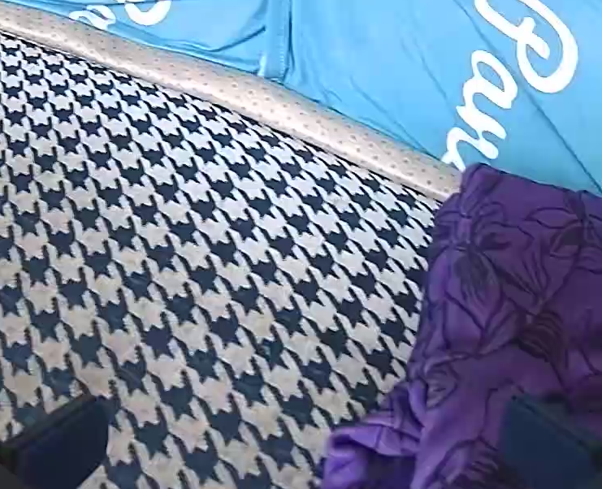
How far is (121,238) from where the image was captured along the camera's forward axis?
31.3 cm

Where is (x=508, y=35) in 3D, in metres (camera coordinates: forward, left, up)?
(0.378, -0.140, 0.143)

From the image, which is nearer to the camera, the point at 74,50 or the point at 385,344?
the point at 385,344

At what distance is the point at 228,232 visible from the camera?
13.14 inches

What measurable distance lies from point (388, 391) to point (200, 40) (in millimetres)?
303

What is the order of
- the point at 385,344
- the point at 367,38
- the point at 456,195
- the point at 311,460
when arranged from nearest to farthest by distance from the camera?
the point at 311,460 → the point at 385,344 → the point at 456,195 → the point at 367,38

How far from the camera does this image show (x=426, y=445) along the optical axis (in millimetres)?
223

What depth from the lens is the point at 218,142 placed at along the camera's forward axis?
0.389 metres

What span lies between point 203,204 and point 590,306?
218 millimetres

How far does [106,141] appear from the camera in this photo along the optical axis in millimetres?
366

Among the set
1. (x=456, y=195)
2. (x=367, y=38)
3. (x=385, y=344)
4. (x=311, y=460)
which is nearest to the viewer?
(x=311, y=460)

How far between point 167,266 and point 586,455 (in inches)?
9.76

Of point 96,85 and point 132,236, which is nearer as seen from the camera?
point 132,236

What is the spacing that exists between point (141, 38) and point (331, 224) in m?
0.222

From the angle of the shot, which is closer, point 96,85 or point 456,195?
point 456,195

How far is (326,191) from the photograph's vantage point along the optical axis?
37.8cm

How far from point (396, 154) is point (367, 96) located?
1.93 inches

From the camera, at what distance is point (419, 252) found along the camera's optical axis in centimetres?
35.9

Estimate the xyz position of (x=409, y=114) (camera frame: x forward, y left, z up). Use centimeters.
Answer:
(41.6, -7.6, 9.1)

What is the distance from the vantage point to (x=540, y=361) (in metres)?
0.247

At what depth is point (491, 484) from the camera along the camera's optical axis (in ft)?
0.706

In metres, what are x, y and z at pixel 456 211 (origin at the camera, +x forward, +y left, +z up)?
(0.337, -0.089, 0.019)

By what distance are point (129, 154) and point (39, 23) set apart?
178 millimetres
